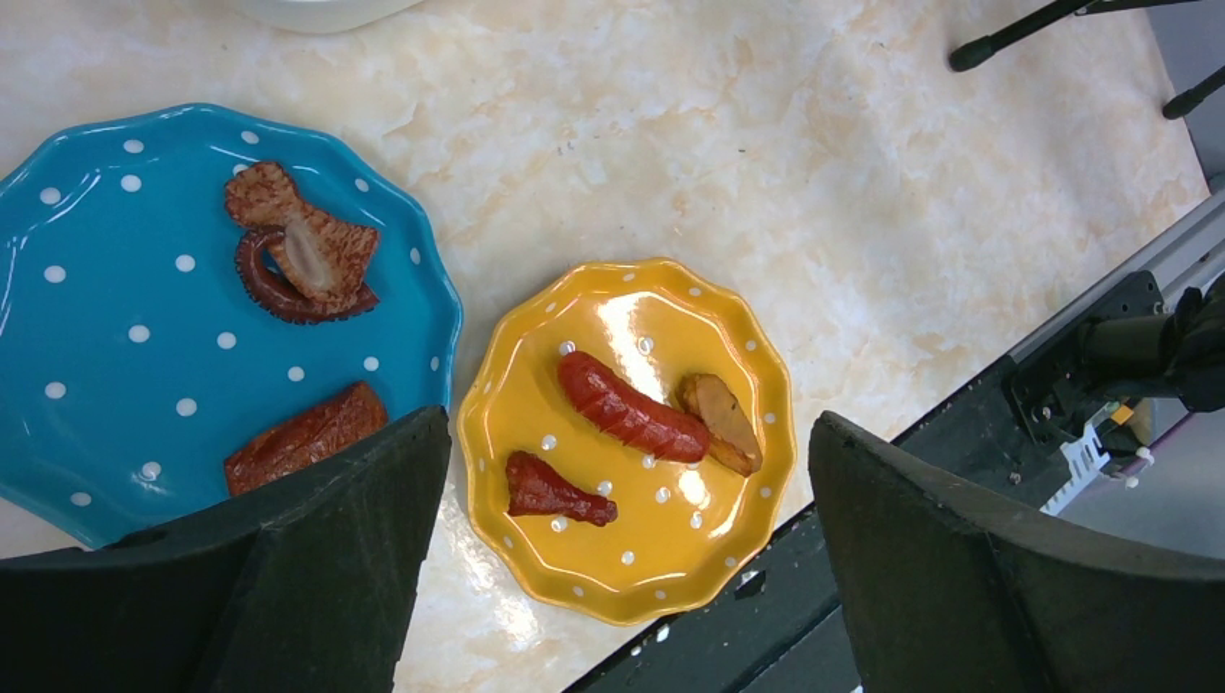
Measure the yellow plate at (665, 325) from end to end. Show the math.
Physical size ≈ 19.1 cm
Endpoints: (570, 606), (683, 268)
Size in the image = √((683 − 570)² + (606 − 268)²) = 356 px
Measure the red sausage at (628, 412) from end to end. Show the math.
Physical size ≈ 9.1 cm
Endpoints: (558, 370), (703, 457)
Size in the image = √((703 − 558)² + (457 − 370)²) = 169 px
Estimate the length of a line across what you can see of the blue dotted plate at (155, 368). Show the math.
Physical size ≈ 14.5 cm
Endpoints: (128, 119), (245, 440)
Size in the image = √((245 − 128)² + (440 − 119)²) = 342 px
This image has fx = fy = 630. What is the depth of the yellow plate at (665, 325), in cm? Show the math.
Depth = focal length × physical size ÷ size in the image = 630 × 19.1 ÷ 356 = 33.8 cm
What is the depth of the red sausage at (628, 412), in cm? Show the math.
Depth = focal length × physical size ÷ size in the image = 630 × 9.1 ÷ 169 = 33.9 cm
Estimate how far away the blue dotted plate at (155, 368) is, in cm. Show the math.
Depth = focal length × physical size ÷ size in the image = 630 × 14.5 ÷ 342 = 26.7 cm
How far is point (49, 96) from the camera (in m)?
0.269
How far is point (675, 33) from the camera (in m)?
0.382
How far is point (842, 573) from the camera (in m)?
0.126
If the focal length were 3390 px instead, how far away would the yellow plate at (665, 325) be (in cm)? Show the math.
Depth = focal length × physical size ÷ size in the image = 3390 × 19.1 ÷ 356 = 181.9 cm
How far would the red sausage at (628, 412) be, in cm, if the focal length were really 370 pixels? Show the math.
Depth = focal length × physical size ÷ size in the image = 370 × 9.1 ÷ 169 = 19.9 cm
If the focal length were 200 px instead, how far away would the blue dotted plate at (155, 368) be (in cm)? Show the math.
Depth = focal length × physical size ÷ size in the image = 200 × 14.5 ÷ 342 = 8.5 cm
